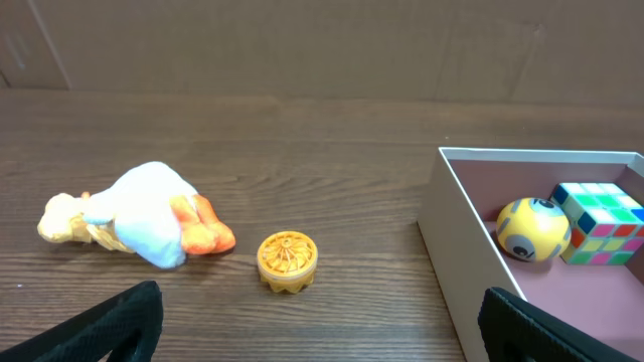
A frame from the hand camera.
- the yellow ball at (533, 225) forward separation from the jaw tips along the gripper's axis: 16.2 cm
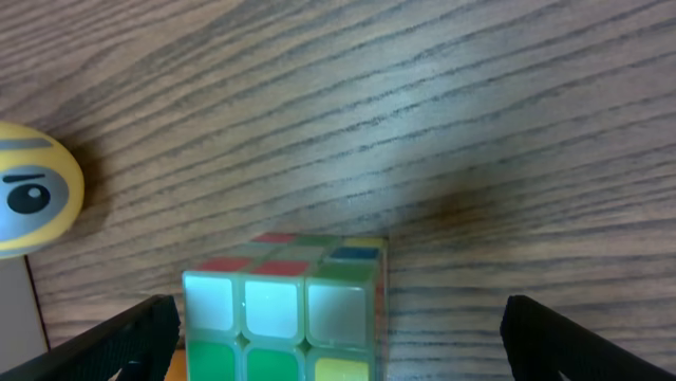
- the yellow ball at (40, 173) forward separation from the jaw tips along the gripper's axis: 5.4 cm
